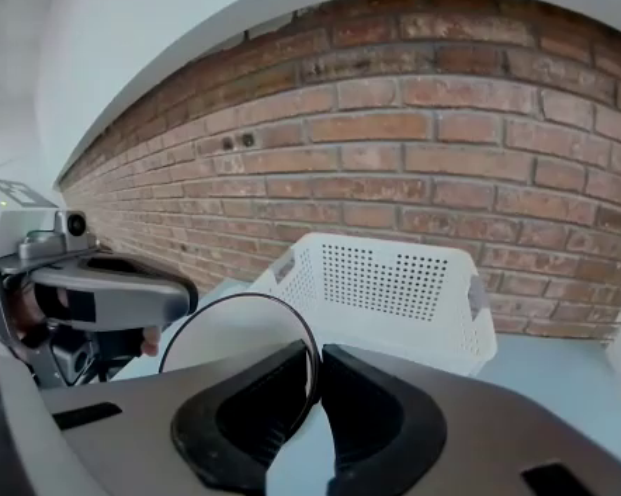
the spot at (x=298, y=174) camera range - 459 mm.
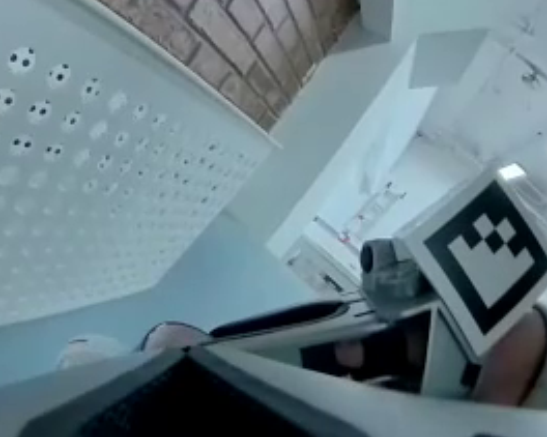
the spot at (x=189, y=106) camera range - 155 mm.
